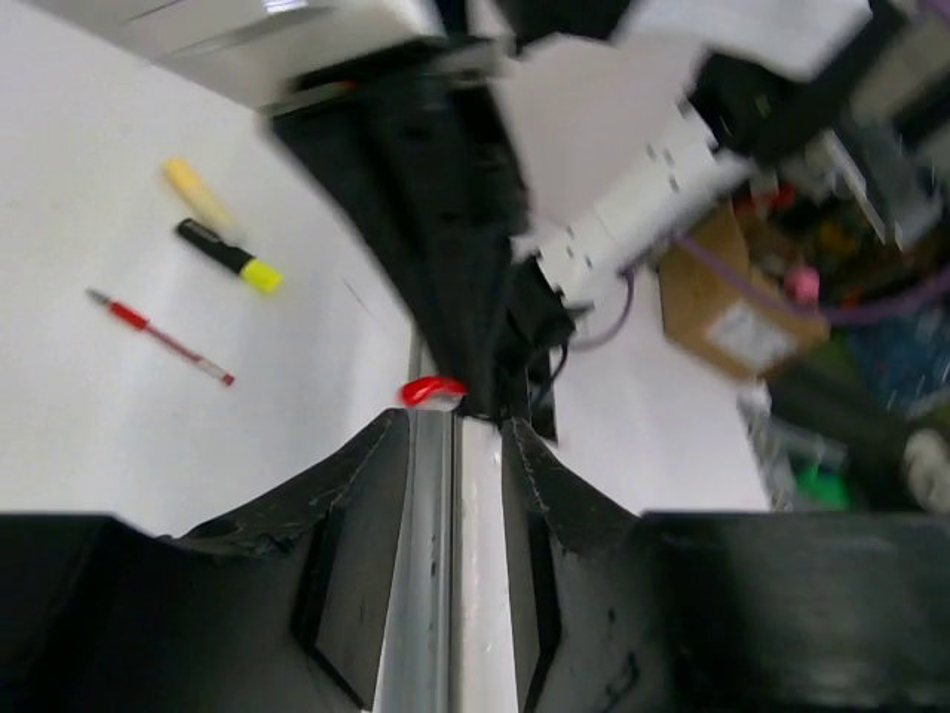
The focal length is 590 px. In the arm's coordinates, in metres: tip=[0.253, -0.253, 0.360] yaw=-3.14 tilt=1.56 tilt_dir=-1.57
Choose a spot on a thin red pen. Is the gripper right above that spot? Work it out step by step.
Thin red pen: pixel (116, 308)
Where the gripper would land: (224, 669)
Gap right in the image ~ -0.158 m
Gap up in the image ~ 0.250 m
Image right, in the arm's axes = (cos(yaw), sin(yaw)) = (cos(-3.14), sin(-3.14)) = (-1.000, -0.002)
Image up, in the arm's axes = (-sin(yaw), cos(yaw)) = (0.002, -1.000)
Move = gap right * image right + gap up * image up = -0.158 * (-1.000, -0.002) + 0.250 * (0.002, -1.000) = (0.159, -0.250) m
New position = tip + move = (0.253, -0.253) + (0.159, -0.250) = (0.412, -0.503) m
Distance to move = sqrt(0.159**2 + (-0.250)**2) = 0.296 m
Lined up (within 0.02 m)? 0.296 >= 0.02, so no
